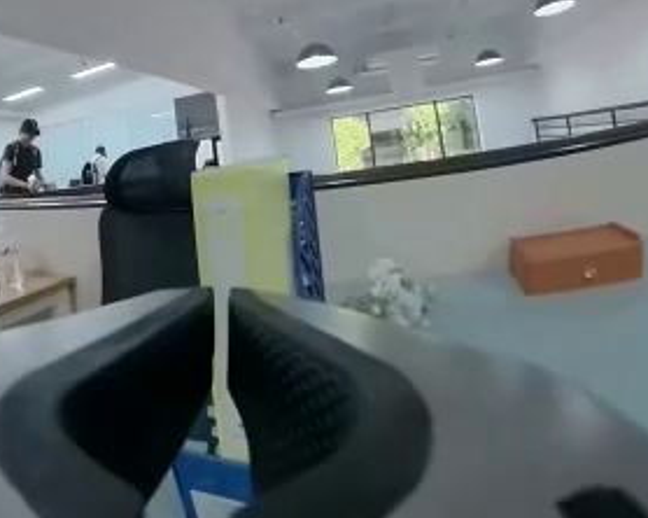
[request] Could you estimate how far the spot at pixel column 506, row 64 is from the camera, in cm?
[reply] 546.2 centimetres
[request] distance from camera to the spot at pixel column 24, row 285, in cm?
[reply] 90.4 centimetres
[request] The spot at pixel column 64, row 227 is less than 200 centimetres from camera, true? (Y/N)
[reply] Y
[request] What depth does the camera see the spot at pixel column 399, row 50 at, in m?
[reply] 5.404 metres
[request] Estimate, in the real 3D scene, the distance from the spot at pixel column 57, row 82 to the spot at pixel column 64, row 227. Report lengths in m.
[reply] 5.778 metres
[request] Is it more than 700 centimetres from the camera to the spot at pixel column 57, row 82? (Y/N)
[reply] N
